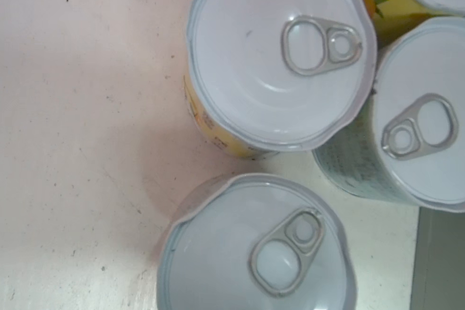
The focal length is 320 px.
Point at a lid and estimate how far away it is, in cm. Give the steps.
Pixel: (279, 27)
Endpoints: (189, 53), (375, 40)
Size in the image = sqrt((375 - 189)^2 + (53 - 40)^2) = 186 px
Physical size ≈ 7.2 cm
Distance = focal length * physical size / size in the image = 320 * 7.2 / 186 = 12.4 cm
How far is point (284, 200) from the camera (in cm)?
11.9
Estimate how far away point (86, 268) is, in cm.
16.4
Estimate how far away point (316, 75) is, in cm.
12.3
